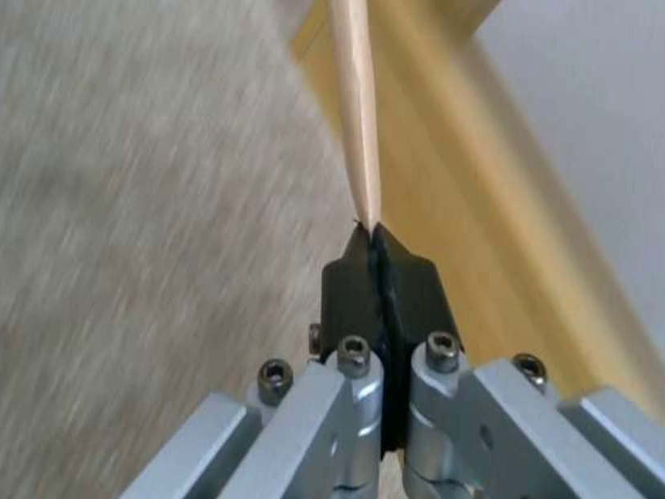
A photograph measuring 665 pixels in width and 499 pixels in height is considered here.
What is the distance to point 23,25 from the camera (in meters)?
0.192

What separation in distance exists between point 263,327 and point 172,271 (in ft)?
0.185

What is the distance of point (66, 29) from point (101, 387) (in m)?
0.143

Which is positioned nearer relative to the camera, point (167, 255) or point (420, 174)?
point (167, 255)

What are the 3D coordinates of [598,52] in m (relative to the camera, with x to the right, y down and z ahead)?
(0.490, -0.272, 0.726)

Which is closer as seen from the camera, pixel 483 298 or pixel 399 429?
pixel 399 429

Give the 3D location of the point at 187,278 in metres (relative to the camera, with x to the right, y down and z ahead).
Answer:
(-0.074, 0.011, 0.205)

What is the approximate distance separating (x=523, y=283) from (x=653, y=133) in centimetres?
63.4

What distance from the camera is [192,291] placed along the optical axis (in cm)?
20.4

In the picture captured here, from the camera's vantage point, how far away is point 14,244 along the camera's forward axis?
157 mm

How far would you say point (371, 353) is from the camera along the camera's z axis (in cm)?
9.7

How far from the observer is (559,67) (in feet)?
2.496

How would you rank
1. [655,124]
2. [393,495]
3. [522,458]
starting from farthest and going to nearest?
[655,124] > [393,495] > [522,458]

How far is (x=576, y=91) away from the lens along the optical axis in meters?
0.757

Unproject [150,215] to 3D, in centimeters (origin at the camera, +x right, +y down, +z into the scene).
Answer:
(-9.2, -1.3, 20.1)

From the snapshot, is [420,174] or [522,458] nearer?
[522,458]

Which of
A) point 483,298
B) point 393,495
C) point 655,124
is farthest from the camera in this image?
point 655,124

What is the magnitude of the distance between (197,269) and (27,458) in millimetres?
93

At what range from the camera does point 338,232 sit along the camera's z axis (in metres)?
0.310

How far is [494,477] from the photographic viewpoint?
7.7 centimetres

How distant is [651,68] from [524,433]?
0.858 meters

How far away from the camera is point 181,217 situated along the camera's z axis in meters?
0.214
